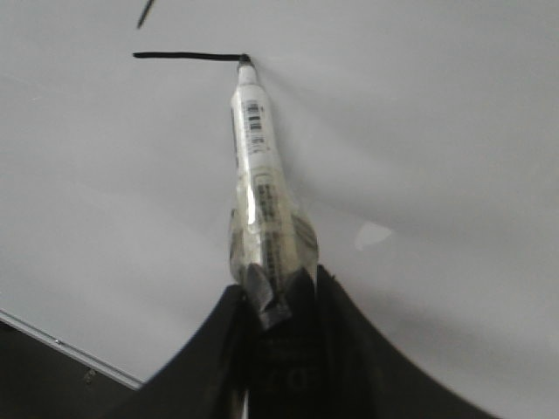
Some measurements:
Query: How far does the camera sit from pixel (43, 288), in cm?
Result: 35.2 cm.
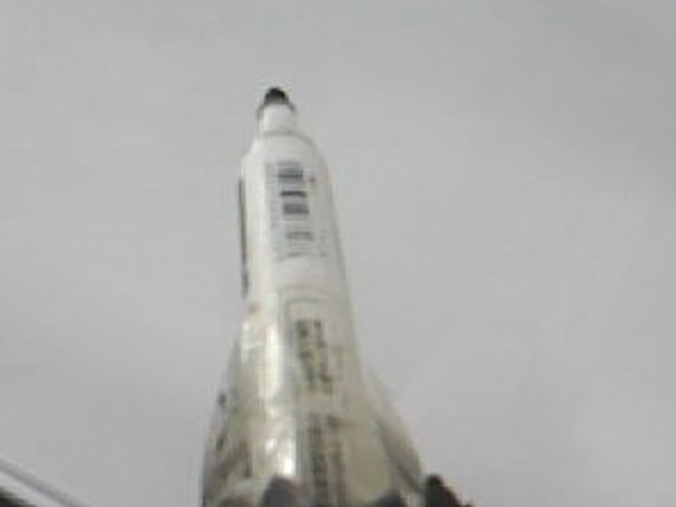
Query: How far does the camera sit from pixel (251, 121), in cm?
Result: 37.2 cm.
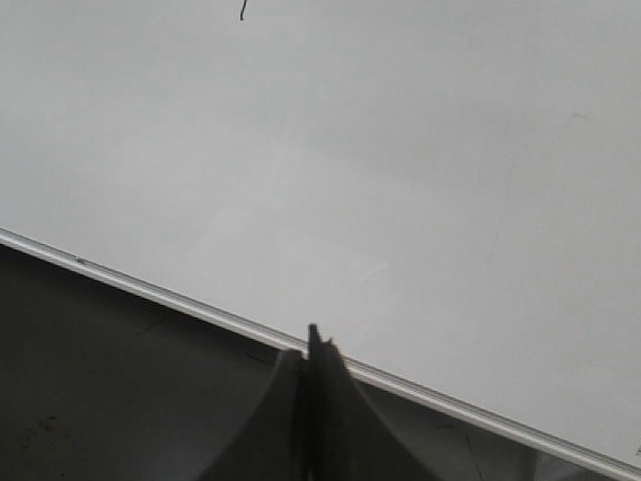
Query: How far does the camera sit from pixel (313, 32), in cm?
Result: 38.1 cm.
